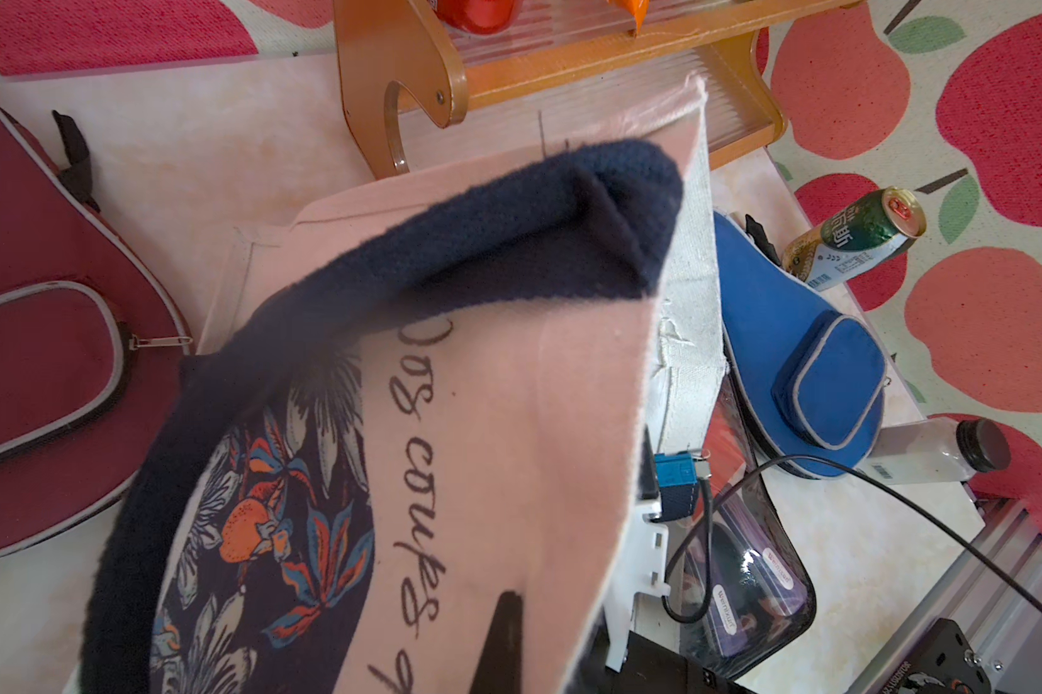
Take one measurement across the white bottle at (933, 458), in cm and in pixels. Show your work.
True span ≈ 5.7 cm
Endpoints: (931, 419), (935, 483)
Span in pixels = sqrt((935 - 931)^2 + (483 - 419)^2) = 64 px
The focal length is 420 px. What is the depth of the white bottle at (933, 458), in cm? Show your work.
Depth = focal length * true span / span in pixels = 420 * 5.7 / 64 = 37.4 cm
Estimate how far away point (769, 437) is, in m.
0.384
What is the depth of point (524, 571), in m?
0.090
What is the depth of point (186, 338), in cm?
27.9
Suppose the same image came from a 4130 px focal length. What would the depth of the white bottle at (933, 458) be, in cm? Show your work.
Depth = focal length * true span / span in pixels = 4130 * 5.7 / 64 = 367.8 cm
